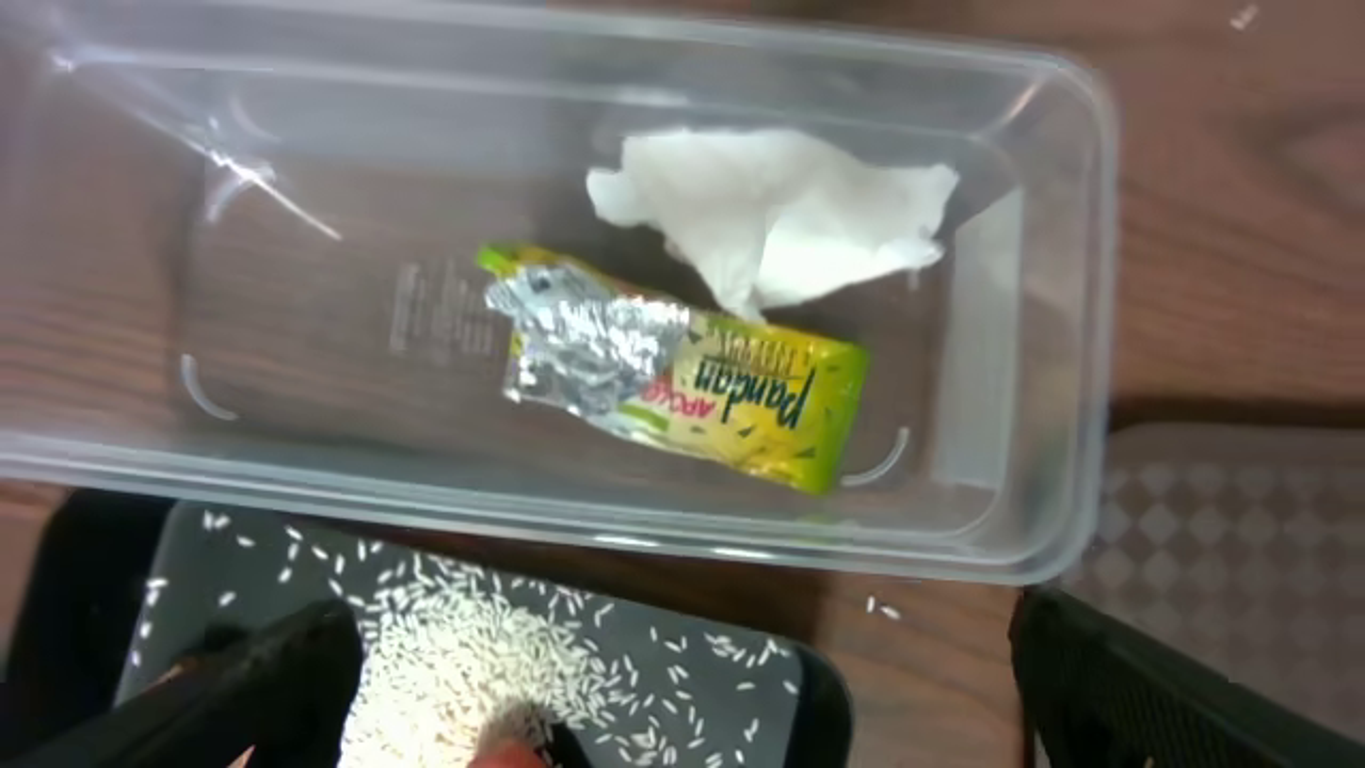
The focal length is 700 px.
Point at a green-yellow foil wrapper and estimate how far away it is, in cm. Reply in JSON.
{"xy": [683, 372], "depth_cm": 24.6}
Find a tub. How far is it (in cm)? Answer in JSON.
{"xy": [323, 129], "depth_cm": 25.7}
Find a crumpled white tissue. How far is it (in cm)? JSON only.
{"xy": [779, 214], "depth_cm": 21.4}
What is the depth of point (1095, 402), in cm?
16.4
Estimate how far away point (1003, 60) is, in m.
0.169
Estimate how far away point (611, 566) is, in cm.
26.1
